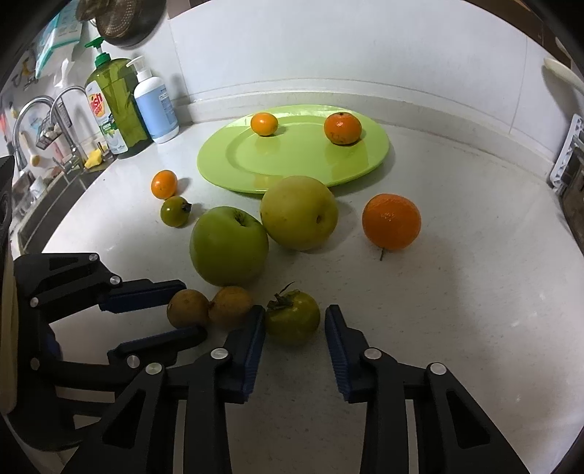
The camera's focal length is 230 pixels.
Of the plate located at (292, 166) and the surface at (152, 294), nearest the camera position is the surface at (152, 294).
The segment joining the plate located at (292, 166) and the surface at (416, 228) has a length of 5.4 inches.
The camera sees the surface at (455, 357) at a depth of 4.0 inches.
